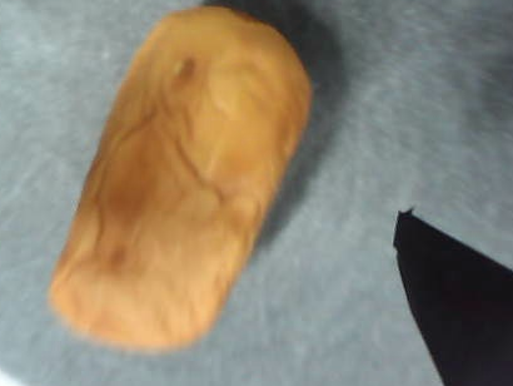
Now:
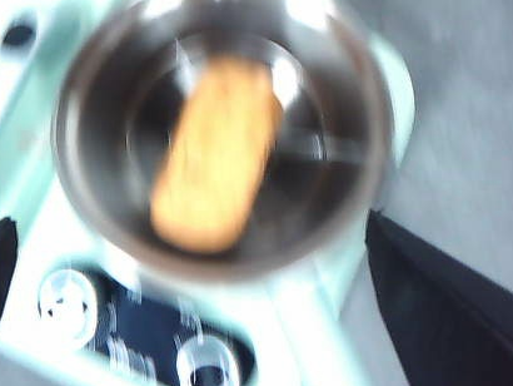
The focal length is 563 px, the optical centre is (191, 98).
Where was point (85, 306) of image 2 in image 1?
out of view
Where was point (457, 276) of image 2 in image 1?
on the gripper
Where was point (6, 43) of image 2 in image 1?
out of view
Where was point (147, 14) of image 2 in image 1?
out of view
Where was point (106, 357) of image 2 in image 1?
out of view
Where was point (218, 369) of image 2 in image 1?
out of view
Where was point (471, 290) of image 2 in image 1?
on the gripper
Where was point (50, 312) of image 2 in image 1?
out of view
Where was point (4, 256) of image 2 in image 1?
on the gripper
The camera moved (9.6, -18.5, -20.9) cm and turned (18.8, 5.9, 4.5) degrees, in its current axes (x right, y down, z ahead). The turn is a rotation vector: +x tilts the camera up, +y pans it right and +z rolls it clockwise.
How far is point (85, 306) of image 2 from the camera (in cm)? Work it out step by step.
In image 1: out of view, so can't triangulate
Depth ≈ 31.4 cm
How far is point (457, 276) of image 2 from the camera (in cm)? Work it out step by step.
In image 1: it moves with the camera, so can't triangulate
Depth ≈ 9.2 cm
